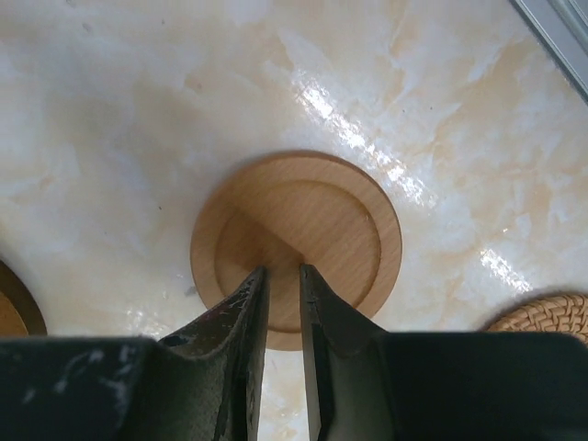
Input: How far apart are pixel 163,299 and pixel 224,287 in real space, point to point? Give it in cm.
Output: approx. 2.8 cm
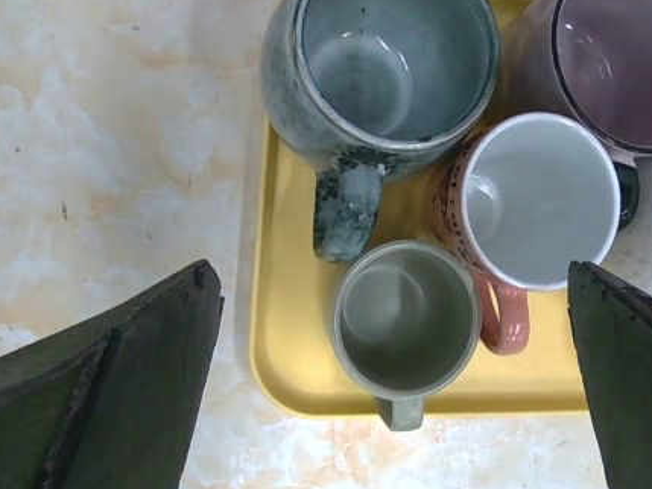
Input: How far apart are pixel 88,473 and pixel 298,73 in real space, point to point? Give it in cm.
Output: approx. 14.7 cm
